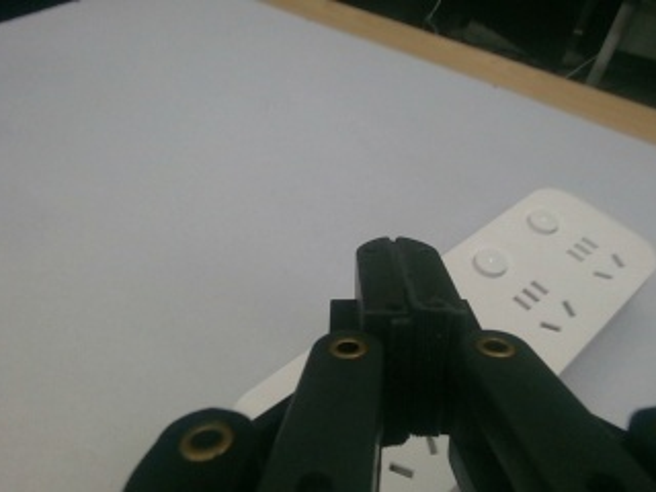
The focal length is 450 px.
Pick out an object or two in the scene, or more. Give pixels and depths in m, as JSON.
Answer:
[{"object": "round white switch buttons", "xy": [493, 263], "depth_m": 0.199}]

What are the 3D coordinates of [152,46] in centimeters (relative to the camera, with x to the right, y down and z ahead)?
(-15.7, -18.0, 40.5)

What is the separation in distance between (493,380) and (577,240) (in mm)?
179

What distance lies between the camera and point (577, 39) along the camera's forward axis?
5.526 ft

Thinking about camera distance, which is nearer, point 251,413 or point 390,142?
point 251,413

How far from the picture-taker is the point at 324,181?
28.4 centimetres

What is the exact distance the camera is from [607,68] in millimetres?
1563

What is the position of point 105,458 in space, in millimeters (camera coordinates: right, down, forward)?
(-84, 81, 171)

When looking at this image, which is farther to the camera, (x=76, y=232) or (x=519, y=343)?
(x=76, y=232)

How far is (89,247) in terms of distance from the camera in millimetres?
242

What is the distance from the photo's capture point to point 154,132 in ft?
1.036

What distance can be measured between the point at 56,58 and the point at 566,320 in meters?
0.433

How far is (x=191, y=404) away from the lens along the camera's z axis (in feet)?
0.609

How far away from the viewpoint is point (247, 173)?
28.8 centimetres

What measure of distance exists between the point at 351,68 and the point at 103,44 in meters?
0.225

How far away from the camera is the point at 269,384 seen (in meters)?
0.161

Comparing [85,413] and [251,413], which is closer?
[251,413]

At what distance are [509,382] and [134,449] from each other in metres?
0.162
